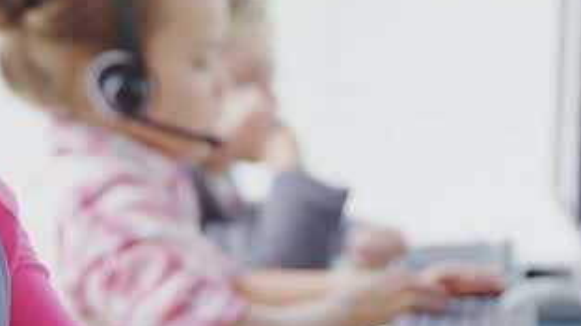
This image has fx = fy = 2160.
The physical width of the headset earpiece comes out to 6 centimetres.
